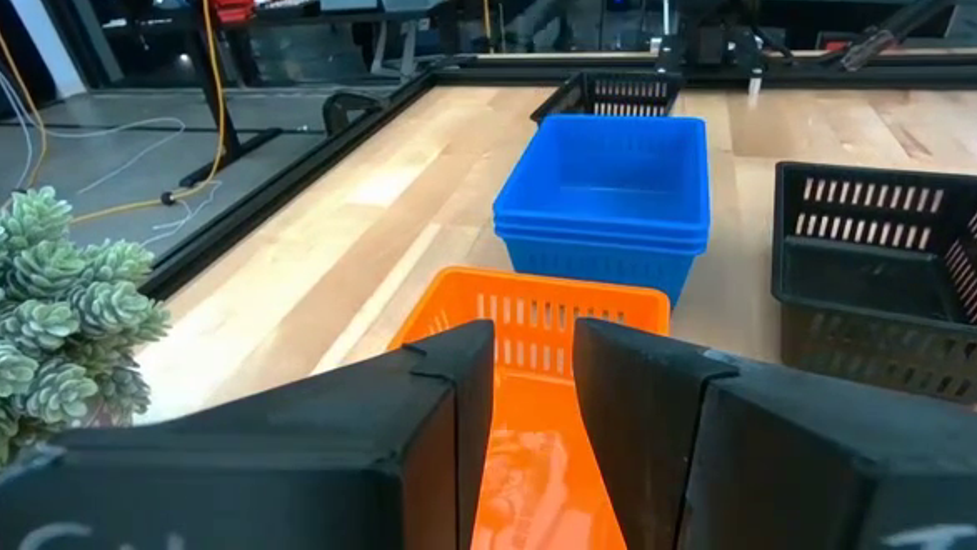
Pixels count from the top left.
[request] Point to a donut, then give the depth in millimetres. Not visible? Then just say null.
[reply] null
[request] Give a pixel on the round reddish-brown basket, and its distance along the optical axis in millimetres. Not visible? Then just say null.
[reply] null
